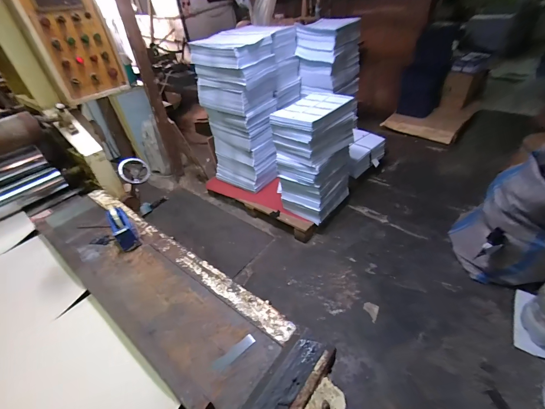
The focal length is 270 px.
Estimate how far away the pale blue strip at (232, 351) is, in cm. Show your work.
Opposite edges: (214, 369), (253, 337)
True span ~ 11.6 cm
Span in pixels = sqrt((253 - 214)**2 + (369 - 337)**2) = 50 px
Depth = focal length * true span / span in pixels = 270 * 11.6 / 50 = 62.6 cm
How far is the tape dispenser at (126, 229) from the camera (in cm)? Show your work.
Opposite edges: (109, 208), (133, 250)
True span ~ 16.7 cm
Span in pixels = sqrt((133 - 109)**2 + (250 - 208)**2) = 48 px
Depth = focal length * true span / span in pixels = 270 * 16.7 / 48 = 93.9 cm
